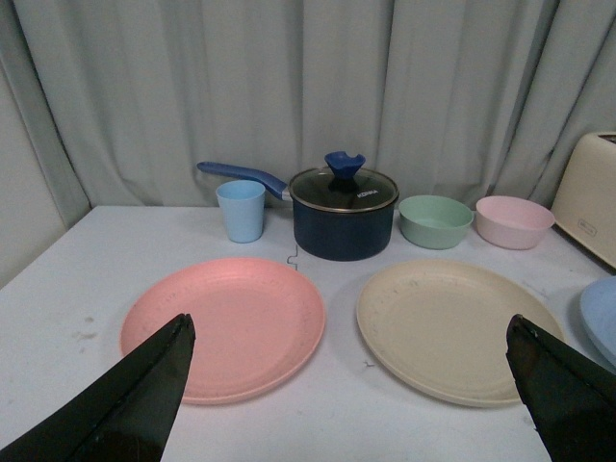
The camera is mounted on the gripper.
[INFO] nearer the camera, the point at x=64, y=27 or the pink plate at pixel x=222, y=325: the pink plate at pixel x=222, y=325
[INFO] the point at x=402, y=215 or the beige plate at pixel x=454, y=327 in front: the beige plate at pixel x=454, y=327
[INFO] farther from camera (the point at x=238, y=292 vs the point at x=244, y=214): the point at x=244, y=214
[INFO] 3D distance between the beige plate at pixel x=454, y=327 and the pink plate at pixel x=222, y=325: 274 mm
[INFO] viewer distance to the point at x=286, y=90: 598 mm
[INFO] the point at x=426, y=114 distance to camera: 593 mm
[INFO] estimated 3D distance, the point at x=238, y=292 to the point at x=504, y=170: 497 mm
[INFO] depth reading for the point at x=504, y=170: 663 mm
